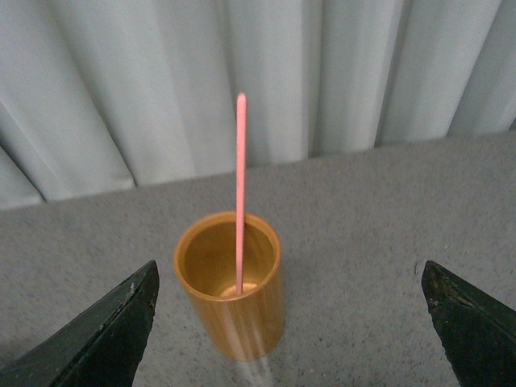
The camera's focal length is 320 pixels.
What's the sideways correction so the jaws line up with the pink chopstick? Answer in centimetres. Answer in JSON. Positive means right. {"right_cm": -2.1}
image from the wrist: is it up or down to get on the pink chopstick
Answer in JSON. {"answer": "up"}
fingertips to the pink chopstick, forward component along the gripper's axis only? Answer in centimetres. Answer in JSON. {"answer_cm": 16.2}
